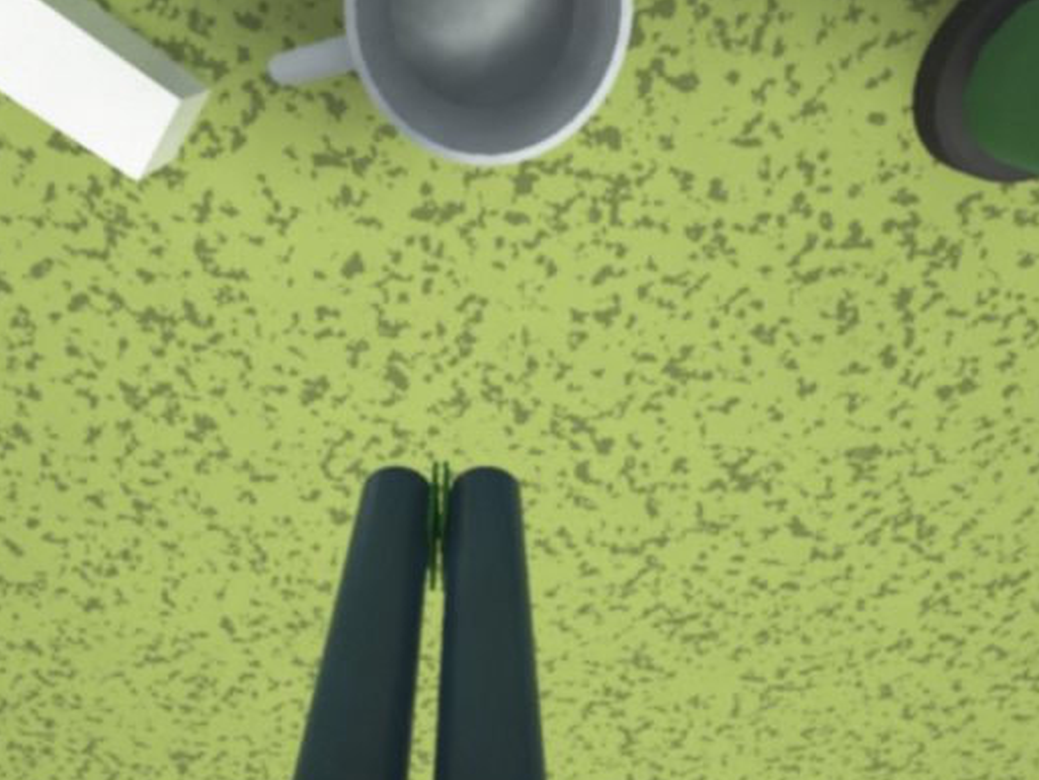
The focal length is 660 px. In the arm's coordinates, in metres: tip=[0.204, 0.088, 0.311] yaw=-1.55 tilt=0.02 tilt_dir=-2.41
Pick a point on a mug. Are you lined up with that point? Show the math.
Mug: at (481, 11)
Spot straight below the gripper: (458, 186)
Gap right in the image ≈ 0.010 m
Gap up in the image ≈ 0.074 m
Image right, in the arm's axes = (cos(yaw), sin(yaw)) = (cos(-1.55), sin(-1.55)) = (0.021, -1.000)
Image up, in the arm's axes = (-sin(yaw), cos(yaw)) = (1.000, 0.021)
Move = gap right × image right + gap up × image up = 0.010 × (0.021, -1.000) + 0.074 × (1.000, 0.021) = (0.074, -0.008) m
Target = tip + move = (0.204, 0.088) + (0.074, -0.008) = (0.278, 0.080) m
Distance to move = √(0.074² + (-0.008)²) = 0.074 m
Lined up (within 0.02 m)? 0.074 ≥ 0.02, so no
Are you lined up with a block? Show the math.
Block: at (53, 49)
Spot straight below the gripper: (458, 186)
Gap right in the image ≈ -0.153 m
Gap up in the image ≈ 0.062 m
Image right, in the arm's axes = (cos(yaw), sin(yaw)) = (cos(-1.55), sin(-1.55)) = (0.021, -1.000)
Image up, in the arm's axes = (-sin(yaw), cos(yaw)) = (1.000, 0.021)
Move = gap right × image right + gap up × image up = -0.153 × (0.021, -1.000) + 0.062 × (1.000, 0.021) = (0.059, 0.154) m
Target = tip + move = (0.204, 0.088) + (0.059, 0.154) = (0.263, 0.242) m
Distance to move = √(0.059² + 0.154²) = 0.165 m
Lined up (within 0.02 m)? 0.165 ≥ 0.02, so no
